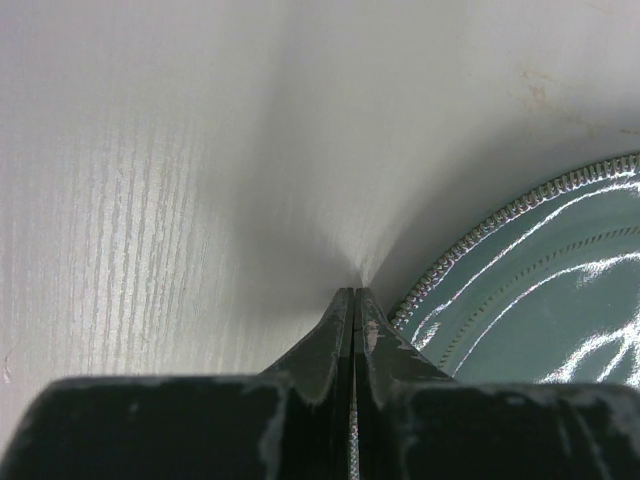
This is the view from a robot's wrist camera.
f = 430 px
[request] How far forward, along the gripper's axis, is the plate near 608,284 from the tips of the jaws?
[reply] 0.4 inches
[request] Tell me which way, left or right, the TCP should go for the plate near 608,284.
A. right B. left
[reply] A
